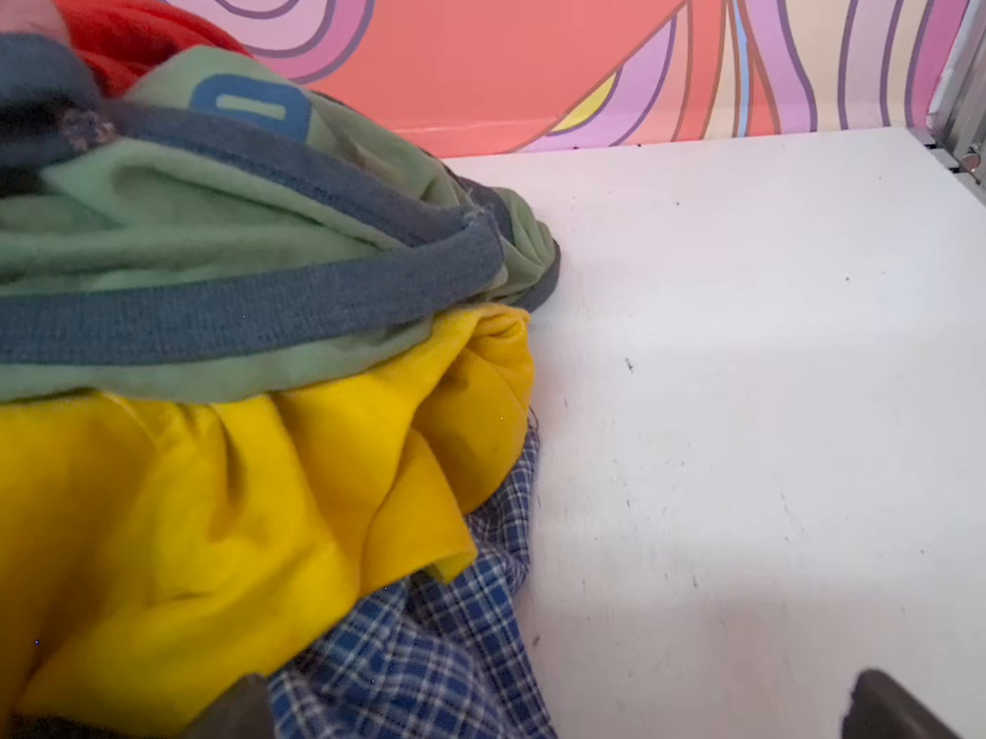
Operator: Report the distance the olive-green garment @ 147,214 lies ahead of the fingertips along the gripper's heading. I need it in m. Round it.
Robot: 0.06 m more.
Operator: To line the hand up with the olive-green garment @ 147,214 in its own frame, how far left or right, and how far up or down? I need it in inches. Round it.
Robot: You'd move 3 in to the left and 2 in up.
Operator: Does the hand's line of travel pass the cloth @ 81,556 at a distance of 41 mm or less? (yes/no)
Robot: No
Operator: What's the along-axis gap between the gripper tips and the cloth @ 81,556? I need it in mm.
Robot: Roughly 25 mm ahead of the tips.
